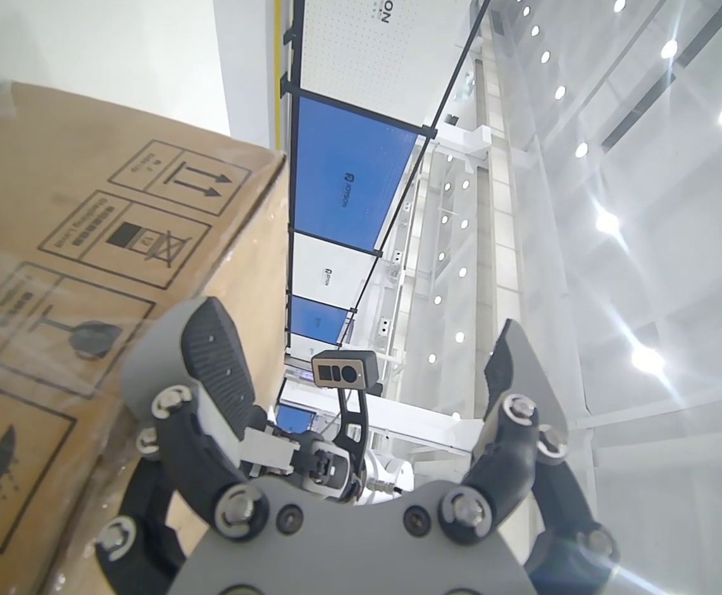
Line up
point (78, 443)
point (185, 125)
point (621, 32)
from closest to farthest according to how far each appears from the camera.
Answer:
1. point (78, 443)
2. point (185, 125)
3. point (621, 32)

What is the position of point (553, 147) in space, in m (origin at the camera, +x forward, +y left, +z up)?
(5.799, -3.691, 2.892)

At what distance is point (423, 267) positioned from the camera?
25.154 ft

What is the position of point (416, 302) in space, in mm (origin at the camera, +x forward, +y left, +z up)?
(7379, -1352, -124)

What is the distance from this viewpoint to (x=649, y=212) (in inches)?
153.55

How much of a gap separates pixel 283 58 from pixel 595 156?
5.231 meters

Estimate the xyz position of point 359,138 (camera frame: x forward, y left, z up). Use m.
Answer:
(2.395, 0.010, 1.249)

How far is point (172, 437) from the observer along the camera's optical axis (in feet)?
0.231

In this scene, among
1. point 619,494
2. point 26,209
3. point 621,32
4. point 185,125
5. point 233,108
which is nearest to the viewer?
point 26,209

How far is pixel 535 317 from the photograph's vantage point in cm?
535.9

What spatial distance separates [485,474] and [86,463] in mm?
101

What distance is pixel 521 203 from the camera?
604.7 cm

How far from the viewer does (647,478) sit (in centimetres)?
313.0

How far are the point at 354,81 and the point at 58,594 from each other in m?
2.551

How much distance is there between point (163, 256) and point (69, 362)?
45mm

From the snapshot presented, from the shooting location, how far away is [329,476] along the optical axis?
25.2 centimetres

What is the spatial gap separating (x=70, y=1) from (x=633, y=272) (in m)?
5.409

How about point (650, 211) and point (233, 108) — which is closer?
point (233, 108)

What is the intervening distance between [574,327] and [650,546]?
2.842 metres

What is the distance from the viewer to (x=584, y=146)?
5071 millimetres

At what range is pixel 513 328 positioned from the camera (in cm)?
10.8

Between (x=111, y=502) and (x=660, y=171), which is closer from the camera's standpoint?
(x=111, y=502)

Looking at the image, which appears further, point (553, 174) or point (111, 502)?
point (553, 174)
